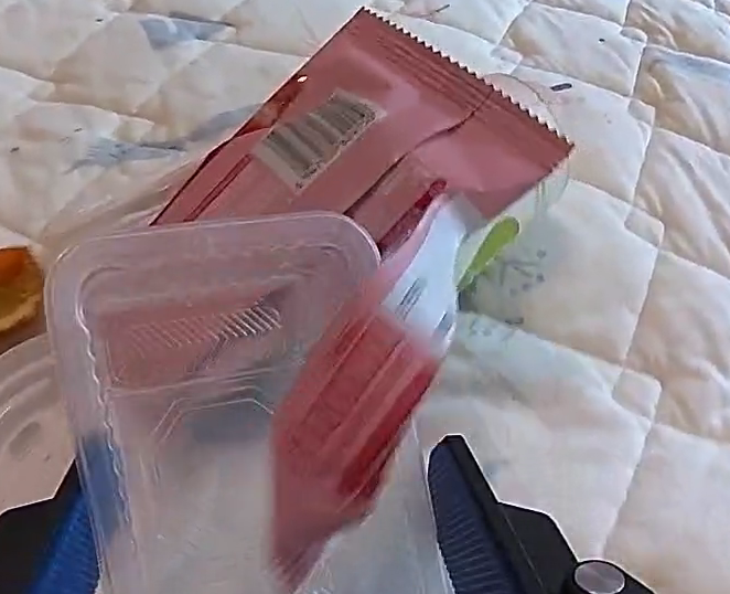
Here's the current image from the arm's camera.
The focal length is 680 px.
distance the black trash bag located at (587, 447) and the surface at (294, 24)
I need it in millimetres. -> I don't see a black trash bag.
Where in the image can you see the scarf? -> I don't see the scarf anywhere in the frame.
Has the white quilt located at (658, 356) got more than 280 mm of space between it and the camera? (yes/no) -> no
